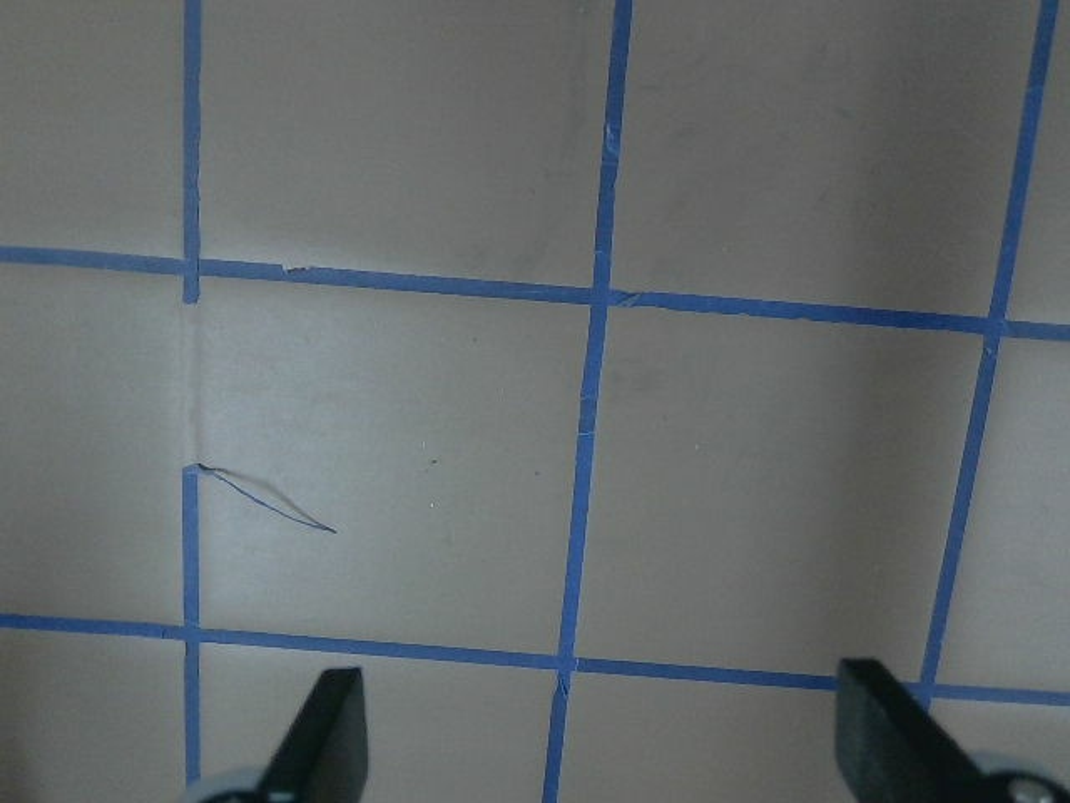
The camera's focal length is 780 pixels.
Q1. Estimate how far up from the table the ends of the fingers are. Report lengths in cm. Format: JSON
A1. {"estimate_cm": 32.1}

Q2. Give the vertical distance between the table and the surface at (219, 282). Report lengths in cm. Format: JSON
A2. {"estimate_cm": 0.0}

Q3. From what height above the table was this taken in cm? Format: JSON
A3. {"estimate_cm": 46.8}

